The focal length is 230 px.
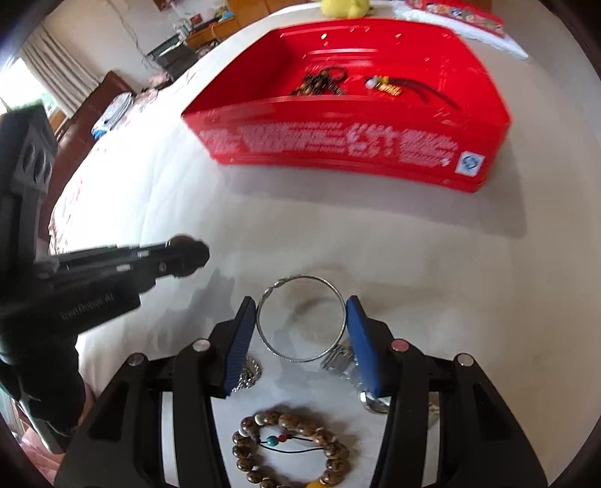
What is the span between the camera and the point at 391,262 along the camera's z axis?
5.29 inches

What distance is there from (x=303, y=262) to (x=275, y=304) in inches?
1.29

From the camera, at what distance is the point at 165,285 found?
17.5cm

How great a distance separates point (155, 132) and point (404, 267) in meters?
0.420

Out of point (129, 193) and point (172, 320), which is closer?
point (172, 320)

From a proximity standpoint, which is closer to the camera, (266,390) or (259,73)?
(266,390)

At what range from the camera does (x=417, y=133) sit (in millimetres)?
110

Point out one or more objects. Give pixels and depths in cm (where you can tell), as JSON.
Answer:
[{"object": "silver bangle", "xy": [300, 319]}, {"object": "brown bead bracelet", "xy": [291, 446]}, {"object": "silver watch", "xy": [344, 362], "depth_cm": 11.9}]

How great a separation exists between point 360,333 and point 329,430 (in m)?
0.074

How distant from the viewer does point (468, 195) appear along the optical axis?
0.441 ft

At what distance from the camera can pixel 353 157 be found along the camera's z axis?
0.492ft

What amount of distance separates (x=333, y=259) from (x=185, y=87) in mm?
493

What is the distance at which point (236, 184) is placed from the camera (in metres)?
0.193

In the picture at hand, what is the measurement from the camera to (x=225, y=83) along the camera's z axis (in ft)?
0.618

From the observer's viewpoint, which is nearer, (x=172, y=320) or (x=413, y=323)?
(x=413, y=323)

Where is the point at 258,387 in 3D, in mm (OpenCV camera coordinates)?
(-27, 90, 125)

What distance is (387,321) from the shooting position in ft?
0.401

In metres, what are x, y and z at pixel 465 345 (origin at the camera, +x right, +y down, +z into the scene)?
(0.098, 0.059, 0.102)
